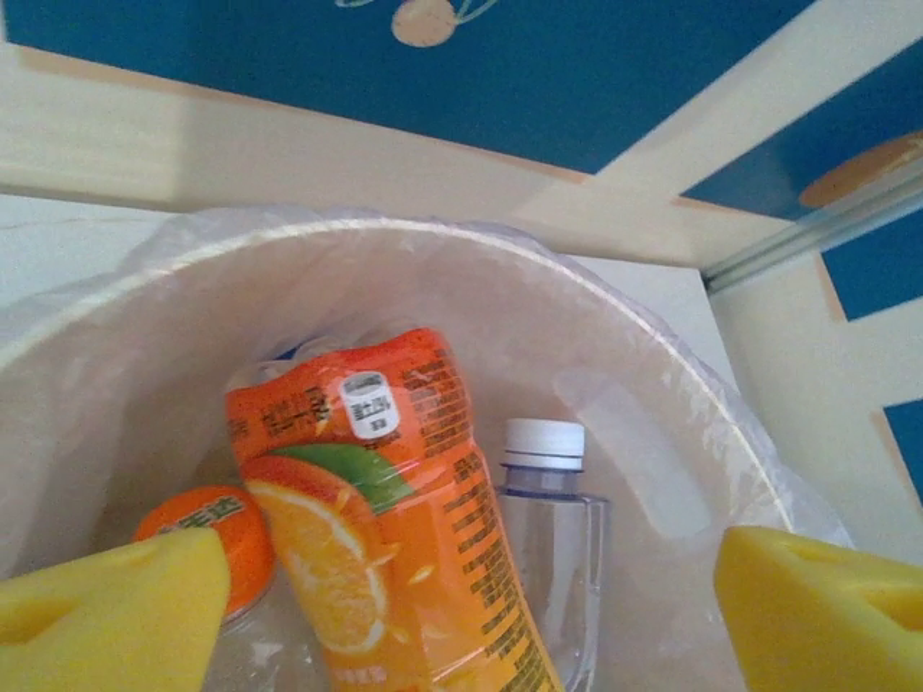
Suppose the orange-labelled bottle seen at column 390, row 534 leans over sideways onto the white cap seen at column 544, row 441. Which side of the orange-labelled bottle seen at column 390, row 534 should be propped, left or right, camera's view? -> right
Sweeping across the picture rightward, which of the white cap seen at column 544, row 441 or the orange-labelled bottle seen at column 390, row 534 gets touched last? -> the white cap
